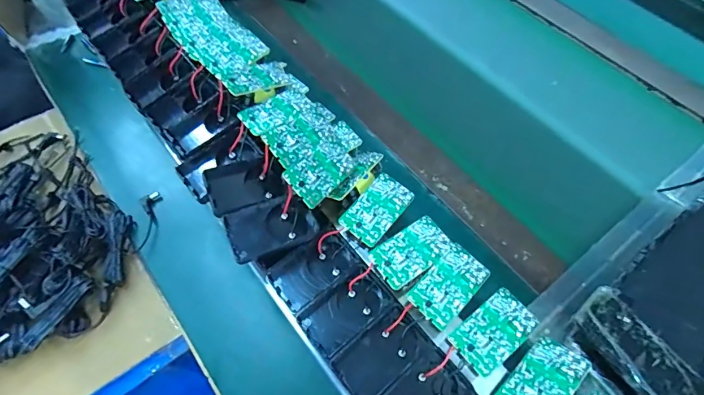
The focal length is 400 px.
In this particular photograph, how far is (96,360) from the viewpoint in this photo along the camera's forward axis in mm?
393

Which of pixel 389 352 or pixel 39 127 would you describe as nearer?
pixel 389 352

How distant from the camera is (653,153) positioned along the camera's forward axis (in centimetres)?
48.2

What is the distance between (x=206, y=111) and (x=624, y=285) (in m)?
0.423

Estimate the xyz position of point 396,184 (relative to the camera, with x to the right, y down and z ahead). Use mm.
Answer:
(39, -11, 355)

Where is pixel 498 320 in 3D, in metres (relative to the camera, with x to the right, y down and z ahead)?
(0.110, 0.093, 0.300)

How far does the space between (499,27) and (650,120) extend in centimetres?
24.8

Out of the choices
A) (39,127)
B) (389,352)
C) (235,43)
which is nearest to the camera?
(389,352)

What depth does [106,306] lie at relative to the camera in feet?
1.335

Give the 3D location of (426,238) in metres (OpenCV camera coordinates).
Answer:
(0.061, 0.034, 0.330)

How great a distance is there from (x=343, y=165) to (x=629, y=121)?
40.7 centimetres

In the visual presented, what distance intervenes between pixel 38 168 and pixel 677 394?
26.65 inches

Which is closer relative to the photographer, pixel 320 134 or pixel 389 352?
pixel 389 352

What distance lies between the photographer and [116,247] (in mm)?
410

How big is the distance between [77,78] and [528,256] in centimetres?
60.8

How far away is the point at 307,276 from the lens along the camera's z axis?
351mm

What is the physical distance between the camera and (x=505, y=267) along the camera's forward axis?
411mm

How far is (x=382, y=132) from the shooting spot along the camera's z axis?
0.505 m

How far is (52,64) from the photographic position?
546mm

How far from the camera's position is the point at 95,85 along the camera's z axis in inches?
20.85

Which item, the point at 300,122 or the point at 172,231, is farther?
the point at 172,231

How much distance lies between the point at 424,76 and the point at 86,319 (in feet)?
1.704

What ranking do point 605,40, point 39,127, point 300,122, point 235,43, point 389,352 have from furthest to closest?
1. point 605,40
2. point 39,127
3. point 235,43
4. point 300,122
5. point 389,352
